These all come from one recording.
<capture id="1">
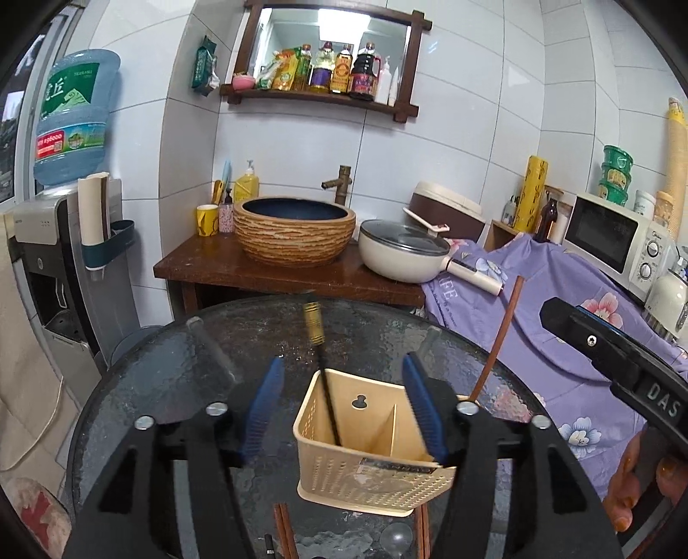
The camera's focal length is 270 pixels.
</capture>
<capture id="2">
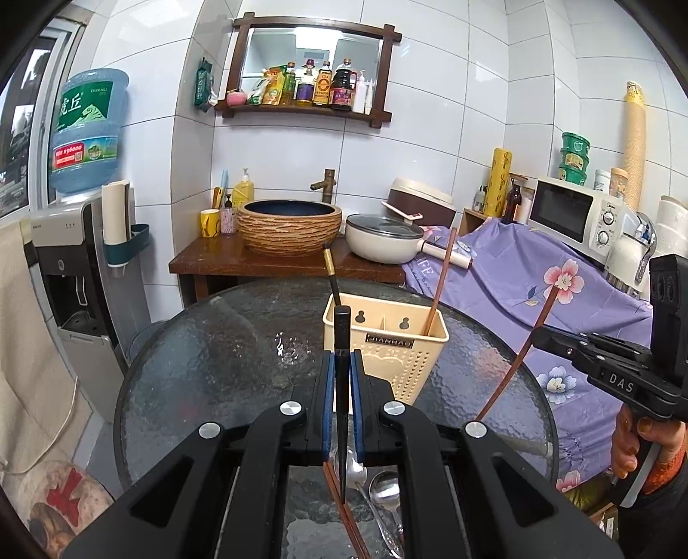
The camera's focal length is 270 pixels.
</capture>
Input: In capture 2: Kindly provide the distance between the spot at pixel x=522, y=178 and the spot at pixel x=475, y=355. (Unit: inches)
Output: about 39.4 in
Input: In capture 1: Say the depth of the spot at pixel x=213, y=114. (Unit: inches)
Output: about 30.2 in
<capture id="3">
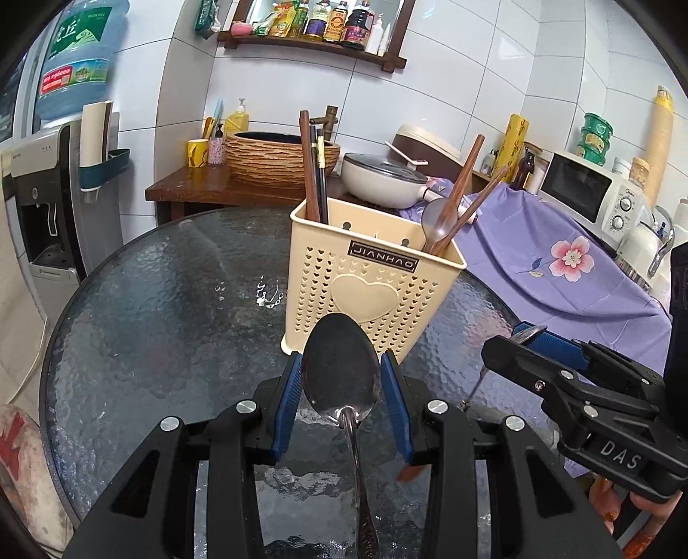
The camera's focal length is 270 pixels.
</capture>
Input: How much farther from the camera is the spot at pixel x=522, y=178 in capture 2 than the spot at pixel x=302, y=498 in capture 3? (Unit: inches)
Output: 31.8 in
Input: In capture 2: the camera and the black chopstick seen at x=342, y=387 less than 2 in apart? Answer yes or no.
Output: no
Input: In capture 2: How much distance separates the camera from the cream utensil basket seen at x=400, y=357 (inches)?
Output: about 11.5 in
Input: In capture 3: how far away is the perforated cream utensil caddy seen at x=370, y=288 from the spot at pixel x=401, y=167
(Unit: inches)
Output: about 28.5 in
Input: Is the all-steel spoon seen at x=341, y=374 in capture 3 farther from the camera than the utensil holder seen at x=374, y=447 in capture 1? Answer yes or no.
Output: no
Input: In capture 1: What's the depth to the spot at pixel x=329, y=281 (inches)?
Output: about 27.5 in
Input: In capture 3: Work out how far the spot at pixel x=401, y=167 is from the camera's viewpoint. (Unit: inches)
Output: about 31.1 in
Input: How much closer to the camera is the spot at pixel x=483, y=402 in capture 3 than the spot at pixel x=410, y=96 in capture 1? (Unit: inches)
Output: 21.2 in
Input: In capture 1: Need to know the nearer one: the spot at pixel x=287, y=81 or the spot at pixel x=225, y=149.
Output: the spot at pixel x=287, y=81
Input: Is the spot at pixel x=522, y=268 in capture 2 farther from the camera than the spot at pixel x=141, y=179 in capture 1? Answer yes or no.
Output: yes
